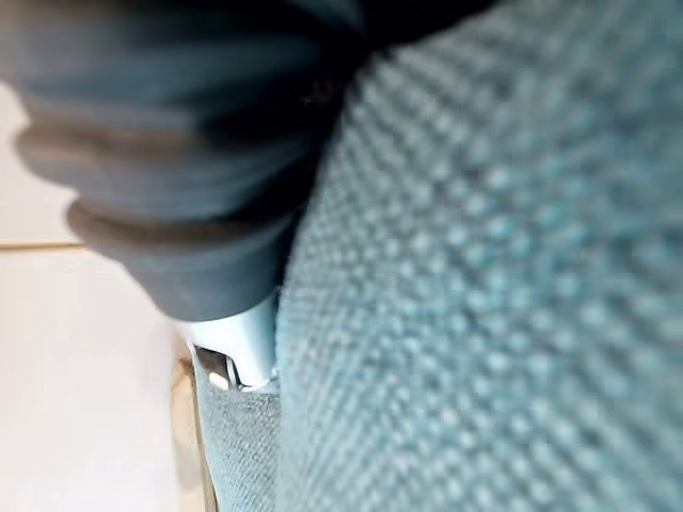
> What's the z-distance of the spot at (x=329, y=16) from the camera?
A: 4.5 cm
B: 8.4 cm
A: 4.5 cm
> What's the z-distance of the spot at (x=589, y=335) from the camera?
A: 7.9 cm
B: 4.1 cm
C: 29.1 cm
D: 15.1 cm
B: 4.1 cm
> What's the z-distance of the spot at (x=502, y=168) from the camera?
A: 5.8 cm
B: 3.4 cm
B: 3.4 cm
> What's the z-distance of the spot at (x=451, y=80) from the camera?
A: 8.3 cm
B: 3.8 cm
B: 3.8 cm
> What's the z-distance of the spot at (x=465, y=120) from the camera?
A: 3.7 cm
B: 2.3 cm
C: 6.0 cm
A: 3.7 cm
> What's the z-distance of the spot at (x=610, y=416) from the camera?
A: 1.6 cm
B: 6.4 cm
C: 3.2 cm
D: 0.8 cm
C: 3.2 cm
